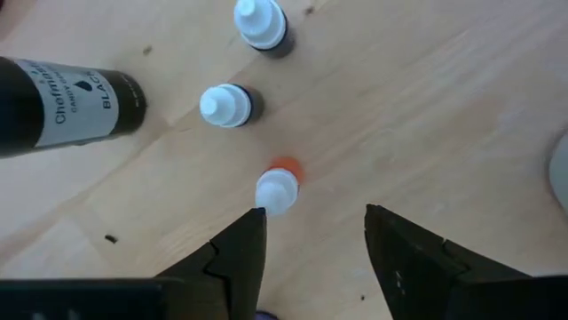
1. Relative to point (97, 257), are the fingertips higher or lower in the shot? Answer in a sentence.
The fingertips are higher in the shot.
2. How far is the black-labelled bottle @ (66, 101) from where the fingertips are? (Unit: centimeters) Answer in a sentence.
From the end effector fingertips to the black-labelled bottle @ (66, 101) it is 10.1 cm.
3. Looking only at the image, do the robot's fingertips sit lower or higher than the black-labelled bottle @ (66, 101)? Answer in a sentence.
The robot's fingertips are lower in the image.
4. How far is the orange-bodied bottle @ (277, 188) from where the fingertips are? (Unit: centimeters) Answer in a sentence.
From the end effector fingertips to the orange-bodied bottle @ (277, 188) it is 1.6 cm.
